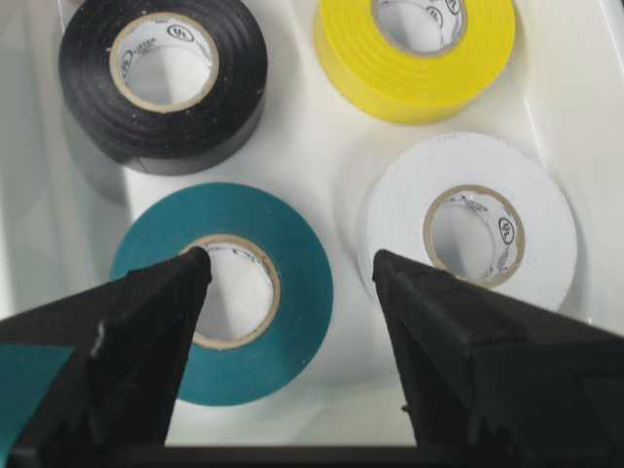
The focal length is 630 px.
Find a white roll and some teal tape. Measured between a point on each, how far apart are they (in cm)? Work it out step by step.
White roll: at (464, 207), depth ~ 22.7 cm
Teal tape: at (239, 375), depth ~ 19.5 cm
Offset across the image ~ 9.4 cm
Depth offset = 22.7 - 19.5 = 3.2 cm
Distance = sqrt(offset across the image**2 + depth offset**2) = sqrt(9.4**2 + 3.2**2) = 9.9 cm
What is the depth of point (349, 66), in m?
0.223
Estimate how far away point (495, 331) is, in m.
0.095
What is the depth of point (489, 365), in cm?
8.8
